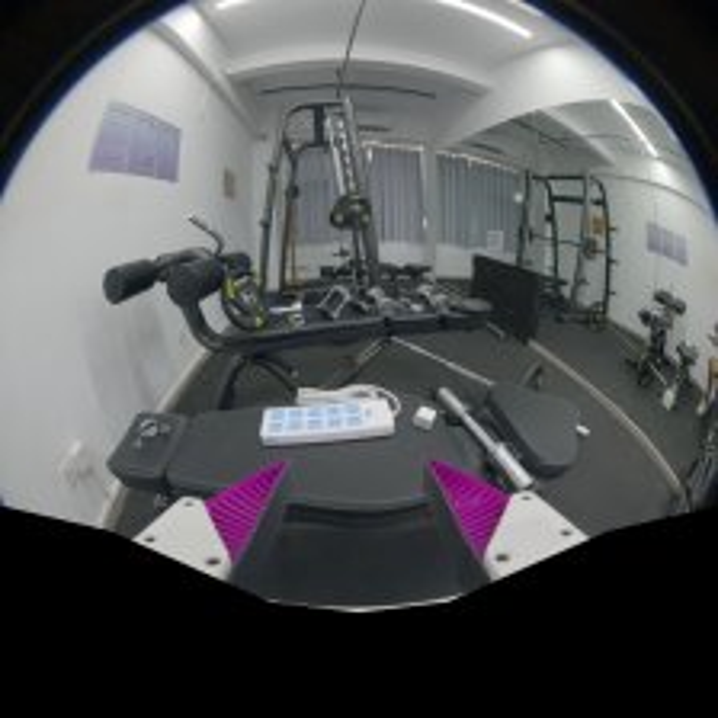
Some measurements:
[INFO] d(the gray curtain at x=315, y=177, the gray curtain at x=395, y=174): 53 inches
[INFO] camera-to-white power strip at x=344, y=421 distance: 24 inches
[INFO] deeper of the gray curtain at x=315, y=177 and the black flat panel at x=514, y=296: The gray curtain
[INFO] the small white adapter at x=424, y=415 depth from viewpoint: 24 inches
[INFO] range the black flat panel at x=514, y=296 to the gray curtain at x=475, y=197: 122 inches
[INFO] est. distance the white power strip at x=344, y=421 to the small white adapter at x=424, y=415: 7 inches
